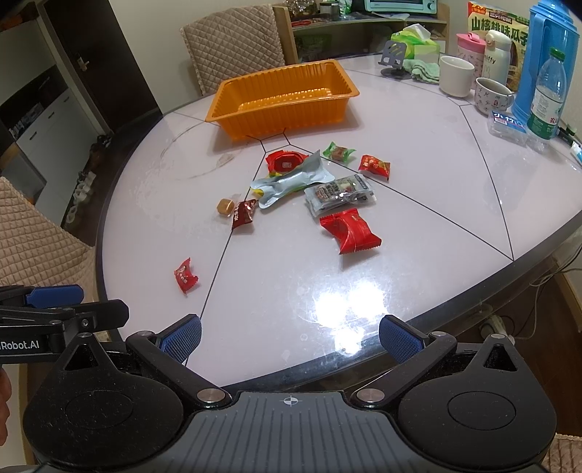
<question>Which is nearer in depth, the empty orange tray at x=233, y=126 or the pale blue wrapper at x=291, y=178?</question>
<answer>From the camera's viewpoint, the closer of the empty orange tray at x=233, y=126 and the pale blue wrapper at x=291, y=178 is the pale blue wrapper.</answer>
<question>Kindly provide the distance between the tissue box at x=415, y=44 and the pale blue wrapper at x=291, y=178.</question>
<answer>Straight-line distance, the tissue box at x=415, y=44 to the pale blue wrapper at x=291, y=178: 604 mm.</answer>
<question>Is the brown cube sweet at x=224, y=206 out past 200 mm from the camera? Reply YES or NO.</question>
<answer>YES</answer>
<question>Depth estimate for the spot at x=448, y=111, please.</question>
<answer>The spot at x=448, y=111 appears at a camera distance of 448 mm.</answer>
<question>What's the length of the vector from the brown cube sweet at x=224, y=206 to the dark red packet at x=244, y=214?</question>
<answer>A straight line from the brown cube sweet at x=224, y=206 to the dark red packet at x=244, y=214 would be 38 mm long.</answer>
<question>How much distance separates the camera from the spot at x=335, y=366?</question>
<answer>Measured from the camera, the spot at x=335, y=366 is 253 mm away.</answer>
